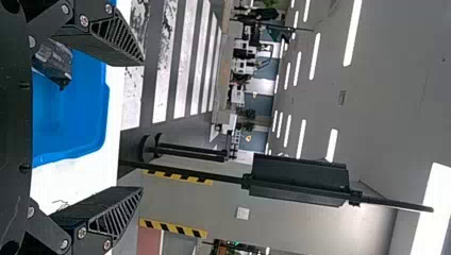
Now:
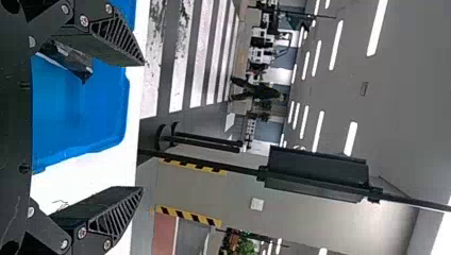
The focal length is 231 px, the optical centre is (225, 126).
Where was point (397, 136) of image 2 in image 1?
[374, 141]
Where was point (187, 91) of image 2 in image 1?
[171, 102]
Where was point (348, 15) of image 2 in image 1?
[325, 28]
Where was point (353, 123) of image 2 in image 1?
[334, 131]
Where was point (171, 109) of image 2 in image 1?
[155, 120]
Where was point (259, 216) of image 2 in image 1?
[245, 225]
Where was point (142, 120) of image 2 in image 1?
[123, 131]
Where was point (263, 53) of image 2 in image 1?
[245, 64]
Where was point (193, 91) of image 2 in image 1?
[176, 102]
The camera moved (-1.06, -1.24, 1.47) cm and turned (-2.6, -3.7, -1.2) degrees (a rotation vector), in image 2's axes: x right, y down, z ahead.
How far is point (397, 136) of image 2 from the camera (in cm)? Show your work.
Same point in image 1: (374, 141)
Lens distortion: small
Without the rotation = (374, 141) rotated by (2.6, 3.7, 1.2) degrees = (395, 134)
Shift in x = 395 - 397 = -2 px, too small to triangulate
Depth ≈ 278.9 cm
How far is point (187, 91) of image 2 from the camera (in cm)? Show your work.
Same point in image 1: (171, 102)
Lens distortion: small
Without the rotation = (171, 102) rotated by (2.6, 3.7, 1.2) degrees = (187, 91)
Shift in x = 187 - 187 = 0 px, too small to triangulate
Depth ≈ 316.2 cm
